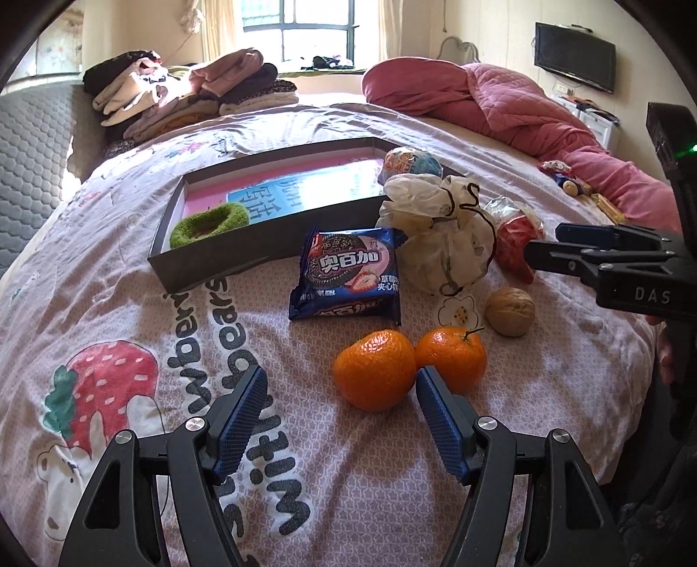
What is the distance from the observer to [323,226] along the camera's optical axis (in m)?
0.20

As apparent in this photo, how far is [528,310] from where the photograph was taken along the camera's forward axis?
139 mm

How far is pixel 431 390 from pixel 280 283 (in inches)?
4.78

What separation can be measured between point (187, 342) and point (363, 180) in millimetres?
262

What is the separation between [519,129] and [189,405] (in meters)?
0.87

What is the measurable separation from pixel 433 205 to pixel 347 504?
17.6cm

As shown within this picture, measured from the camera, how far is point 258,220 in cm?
23.9

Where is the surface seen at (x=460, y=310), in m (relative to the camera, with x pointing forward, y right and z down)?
(0.161, 0.074, 0.007)

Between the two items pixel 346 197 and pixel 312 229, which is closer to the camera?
pixel 312 229

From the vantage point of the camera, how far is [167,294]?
0.574ft

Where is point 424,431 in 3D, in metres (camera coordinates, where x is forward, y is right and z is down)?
(0.112, 0.038, 0.062)

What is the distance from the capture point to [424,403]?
0.340 ft

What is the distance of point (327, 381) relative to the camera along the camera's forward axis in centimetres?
13.3

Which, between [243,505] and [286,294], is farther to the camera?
[286,294]

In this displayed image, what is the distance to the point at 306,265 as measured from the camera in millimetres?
159

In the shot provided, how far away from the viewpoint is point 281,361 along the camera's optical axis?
138 millimetres

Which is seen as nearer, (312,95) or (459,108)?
(459,108)
